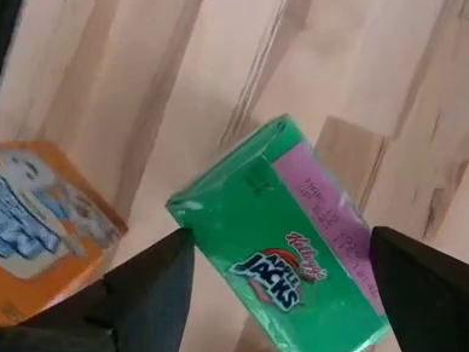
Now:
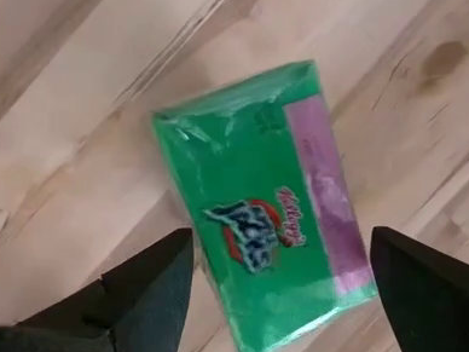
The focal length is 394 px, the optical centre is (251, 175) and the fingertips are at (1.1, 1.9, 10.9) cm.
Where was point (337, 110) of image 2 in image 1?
[417, 77]
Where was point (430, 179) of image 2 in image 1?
out of view
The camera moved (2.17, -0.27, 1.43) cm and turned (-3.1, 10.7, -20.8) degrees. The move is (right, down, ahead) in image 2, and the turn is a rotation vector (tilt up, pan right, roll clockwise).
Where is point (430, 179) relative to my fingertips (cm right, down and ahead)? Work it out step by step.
Match in image 1: out of view, so can't triangulate
Depth by eye ≈ 23.7 cm
Right of the camera = (x − centre x) × depth ÷ focal length = (430 − 251) × 23.7 ÷ 394 = 10.8 cm
Down from the camera = (y − centre y) × depth ÷ focal length = (179 − 175) × 23.7 ÷ 394 = 0.2 cm
Offset = (right, down, depth) − fingertips = (10.8, 0.2, 23.7) − (1.1, 1.9, 10.9) = (9.7, -1.7, 12.8) cm
Between the fingers? no
